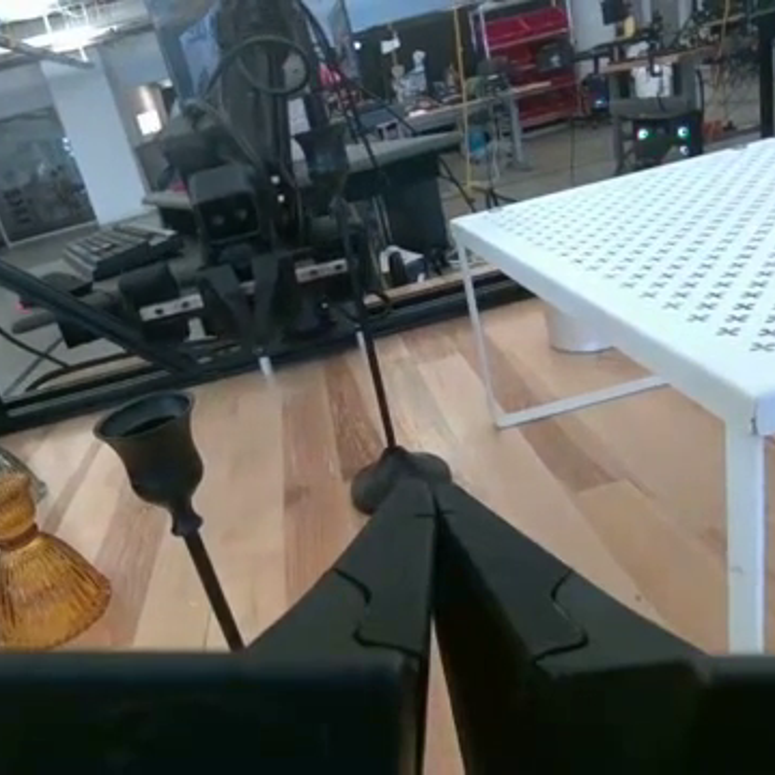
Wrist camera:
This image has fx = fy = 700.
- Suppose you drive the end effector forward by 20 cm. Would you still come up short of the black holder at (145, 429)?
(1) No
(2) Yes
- (1)
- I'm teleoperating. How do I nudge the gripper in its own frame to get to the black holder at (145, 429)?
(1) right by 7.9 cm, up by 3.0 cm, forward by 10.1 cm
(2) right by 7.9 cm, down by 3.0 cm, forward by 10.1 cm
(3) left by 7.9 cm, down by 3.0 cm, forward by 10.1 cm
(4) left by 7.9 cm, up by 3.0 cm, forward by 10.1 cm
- (3)
